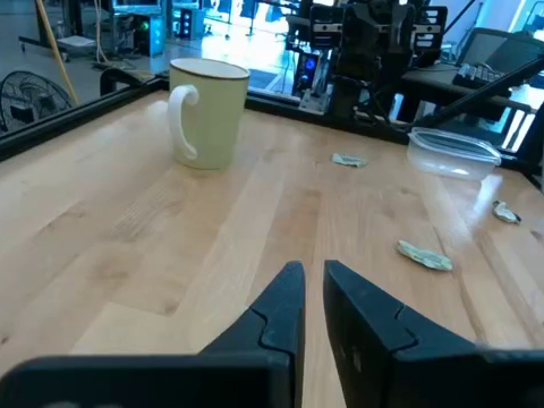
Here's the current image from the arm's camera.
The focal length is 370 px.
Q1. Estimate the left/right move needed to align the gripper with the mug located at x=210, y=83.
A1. left by 85 millimeters

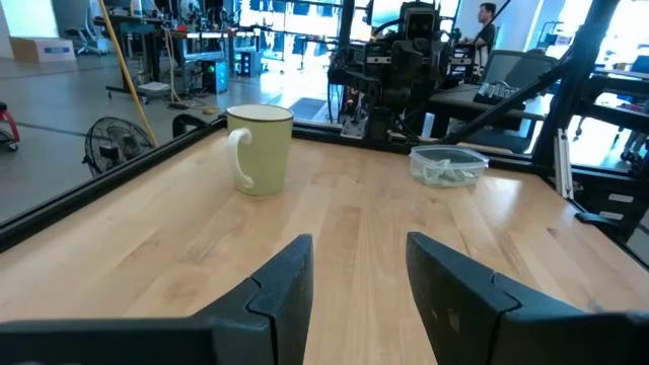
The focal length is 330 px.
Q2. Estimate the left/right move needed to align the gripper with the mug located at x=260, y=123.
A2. left by 100 millimeters

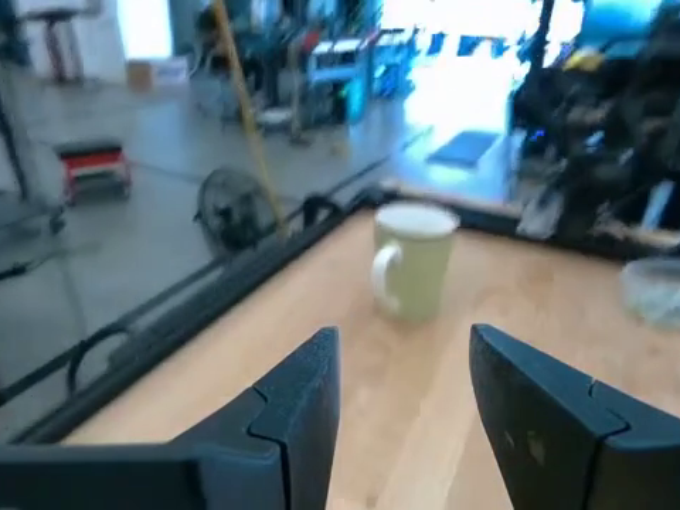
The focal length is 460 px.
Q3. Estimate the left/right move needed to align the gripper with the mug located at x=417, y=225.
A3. right by 52 millimeters

